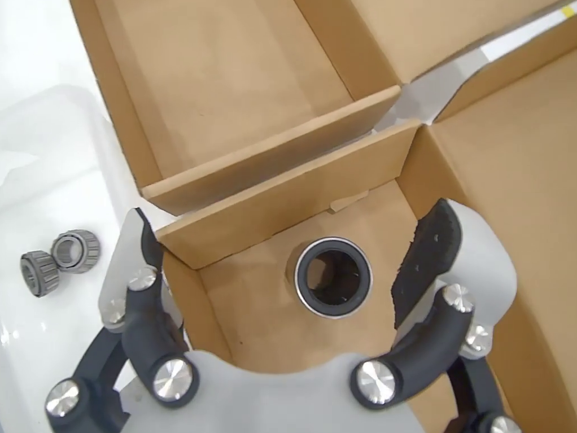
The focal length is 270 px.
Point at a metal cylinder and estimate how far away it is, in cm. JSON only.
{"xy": [329, 275], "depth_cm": 22.6}
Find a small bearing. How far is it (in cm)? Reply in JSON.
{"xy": [76, 249], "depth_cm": 22.3}
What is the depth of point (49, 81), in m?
0.266
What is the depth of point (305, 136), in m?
0.195
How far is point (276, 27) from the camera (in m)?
0.281
